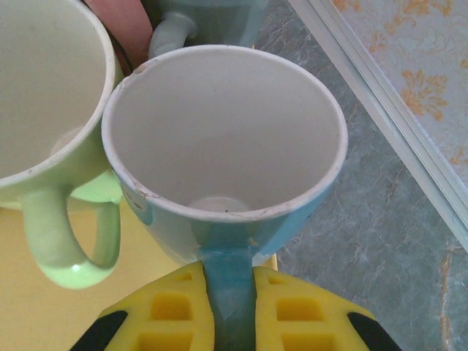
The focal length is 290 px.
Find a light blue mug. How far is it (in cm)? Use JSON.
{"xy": [219, 140], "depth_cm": 14.1}
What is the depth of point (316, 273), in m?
0.193
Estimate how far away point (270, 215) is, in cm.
7.6
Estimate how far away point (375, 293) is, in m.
0.194
